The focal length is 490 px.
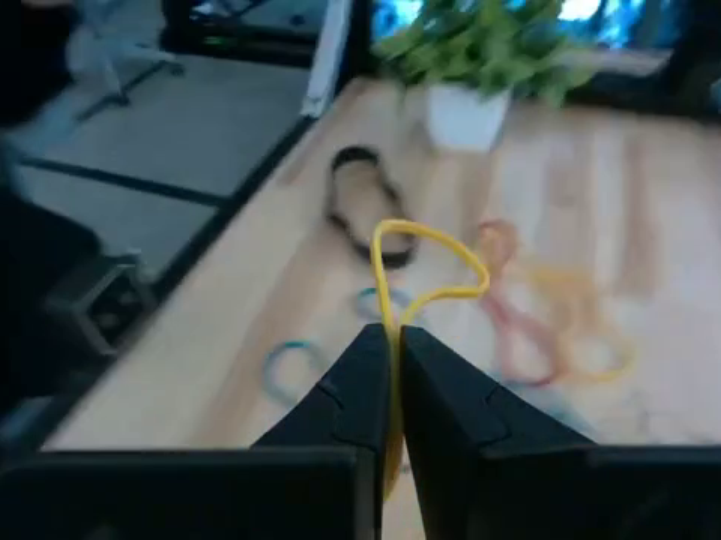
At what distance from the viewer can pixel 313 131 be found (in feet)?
1.635

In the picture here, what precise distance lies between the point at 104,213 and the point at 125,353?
162.9 centimetres

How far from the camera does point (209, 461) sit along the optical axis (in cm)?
3.5

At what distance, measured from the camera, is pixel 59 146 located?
2065 mm

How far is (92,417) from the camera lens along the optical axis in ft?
0.894

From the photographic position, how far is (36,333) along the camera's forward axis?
0.923ft

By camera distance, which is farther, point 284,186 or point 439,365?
point 284,186

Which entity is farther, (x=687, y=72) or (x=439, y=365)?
(x=687, y=72)

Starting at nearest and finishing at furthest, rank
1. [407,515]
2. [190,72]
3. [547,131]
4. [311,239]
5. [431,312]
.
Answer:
[407,515] → [431,312] → [311,239] → [547,131] → [190,72]

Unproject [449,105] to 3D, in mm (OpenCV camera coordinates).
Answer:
(77, -142, 424)

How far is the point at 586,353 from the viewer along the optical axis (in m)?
0.302

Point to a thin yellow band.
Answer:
(428, 267)

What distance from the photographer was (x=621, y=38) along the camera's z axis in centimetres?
57.5

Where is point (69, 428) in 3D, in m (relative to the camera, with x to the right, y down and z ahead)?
(-0.161, 0.088, 0.268)

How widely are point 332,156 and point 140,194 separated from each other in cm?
156.1

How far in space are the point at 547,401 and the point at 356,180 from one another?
0.244 metres

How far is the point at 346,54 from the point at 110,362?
0.421 meters

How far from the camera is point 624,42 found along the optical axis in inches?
22.68
